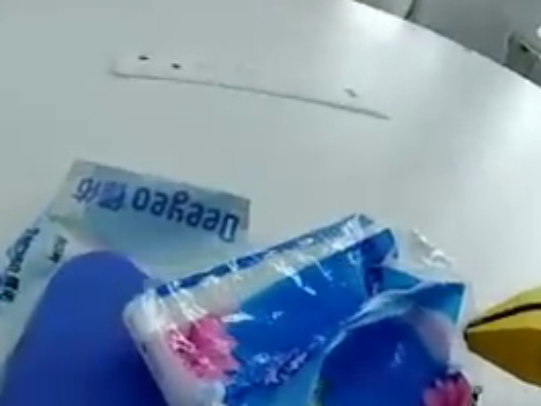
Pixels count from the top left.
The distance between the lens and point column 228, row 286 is 15.2 centimetres.
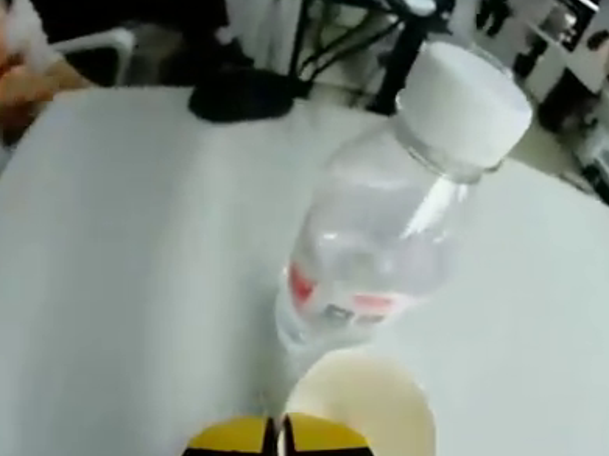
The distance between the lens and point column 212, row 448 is 7.0 centimetres.
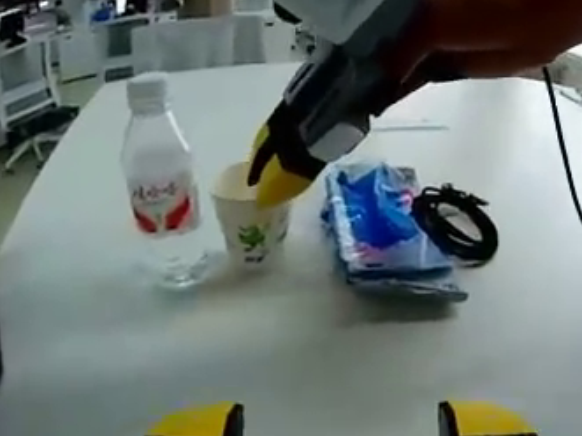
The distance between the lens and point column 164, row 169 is 24.6 centimetres.
